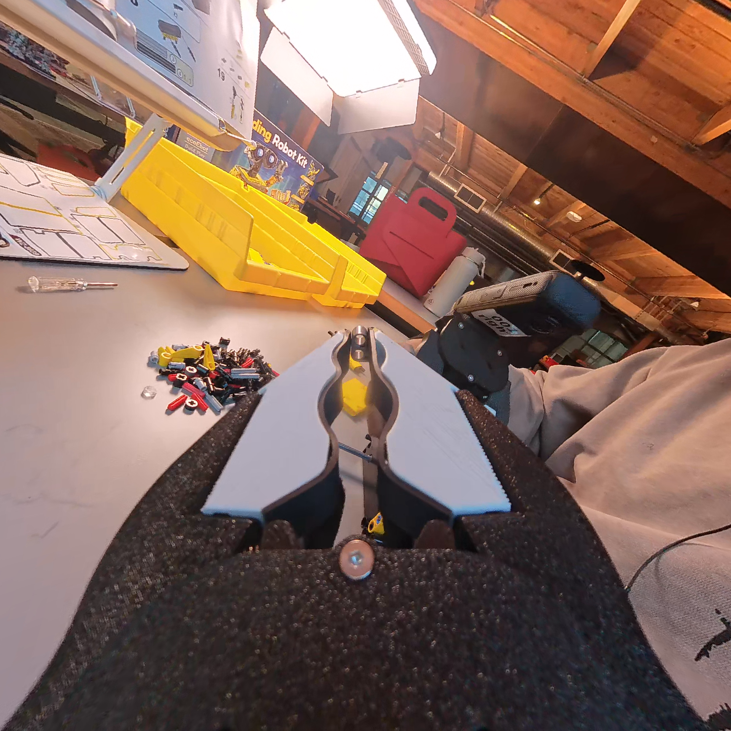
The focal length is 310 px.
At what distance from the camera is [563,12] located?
2833 millimetres

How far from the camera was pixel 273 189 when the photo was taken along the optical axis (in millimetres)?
687

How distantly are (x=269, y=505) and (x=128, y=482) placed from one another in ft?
0.45

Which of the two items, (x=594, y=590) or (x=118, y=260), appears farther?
(x=118, y=260)

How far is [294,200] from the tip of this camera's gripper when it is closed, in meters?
0.73

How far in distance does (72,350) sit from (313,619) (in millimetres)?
243

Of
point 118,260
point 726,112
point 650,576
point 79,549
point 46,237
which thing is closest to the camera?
point 79,549

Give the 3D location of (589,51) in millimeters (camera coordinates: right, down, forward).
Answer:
(2149, -3002, 2937)

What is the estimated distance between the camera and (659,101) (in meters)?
2.92

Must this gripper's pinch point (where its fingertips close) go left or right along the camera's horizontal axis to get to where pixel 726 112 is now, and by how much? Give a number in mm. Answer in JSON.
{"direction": "right", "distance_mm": 3094}

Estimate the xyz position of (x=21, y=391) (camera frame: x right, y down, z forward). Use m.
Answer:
(-0.181, 0.014, 0.161)

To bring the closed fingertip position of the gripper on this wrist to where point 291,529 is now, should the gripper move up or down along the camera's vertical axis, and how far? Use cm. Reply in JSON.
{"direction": "down", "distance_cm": 4.6}

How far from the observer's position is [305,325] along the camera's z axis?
0.47 metres

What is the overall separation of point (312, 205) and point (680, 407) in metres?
3.75

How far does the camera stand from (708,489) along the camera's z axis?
0.709ft

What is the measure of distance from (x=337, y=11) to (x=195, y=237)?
0.45 meters

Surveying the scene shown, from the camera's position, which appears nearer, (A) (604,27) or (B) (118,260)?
(B) (118,260)

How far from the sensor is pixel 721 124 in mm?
2568

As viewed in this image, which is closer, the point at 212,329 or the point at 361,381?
the point at 212,329

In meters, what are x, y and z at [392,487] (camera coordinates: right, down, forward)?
(0.006, 0.028, 0.071)

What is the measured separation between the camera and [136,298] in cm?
28.2

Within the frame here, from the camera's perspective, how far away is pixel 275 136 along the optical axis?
0.61 m

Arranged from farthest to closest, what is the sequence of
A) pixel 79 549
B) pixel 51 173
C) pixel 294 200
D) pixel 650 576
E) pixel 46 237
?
pixel 294 200 → pixel 51 173 → pixel 46 237 → pixel 650 576 → pixel 79 549

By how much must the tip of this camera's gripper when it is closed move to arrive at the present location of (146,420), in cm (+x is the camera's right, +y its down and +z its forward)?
(-13.5, 4.8, 3.6)

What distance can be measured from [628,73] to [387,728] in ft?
15.57

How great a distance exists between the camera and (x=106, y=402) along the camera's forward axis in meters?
0.18
